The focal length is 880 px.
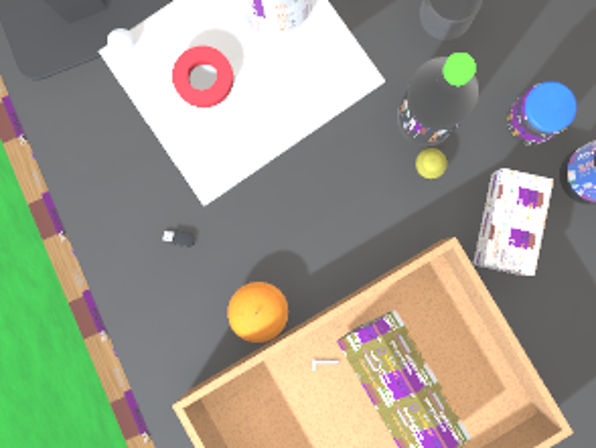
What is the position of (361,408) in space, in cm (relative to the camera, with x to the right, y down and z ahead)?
(8.2, 23.5, 113.1)

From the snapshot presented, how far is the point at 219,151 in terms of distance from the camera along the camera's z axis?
951 mm

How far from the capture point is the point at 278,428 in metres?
1.13

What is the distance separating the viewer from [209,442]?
1.05m

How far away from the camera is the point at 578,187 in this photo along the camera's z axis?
3.526ft

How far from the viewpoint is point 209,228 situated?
115.1cm

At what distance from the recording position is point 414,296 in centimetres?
113.6

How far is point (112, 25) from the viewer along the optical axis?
1157 mm

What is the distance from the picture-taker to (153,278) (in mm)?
1150

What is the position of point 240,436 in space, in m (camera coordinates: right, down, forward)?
(-0.073, 0.270, 1.135)

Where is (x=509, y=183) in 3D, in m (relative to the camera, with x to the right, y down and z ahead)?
(0.260, -0.050, 1.067)

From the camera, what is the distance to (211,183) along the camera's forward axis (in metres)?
0.95
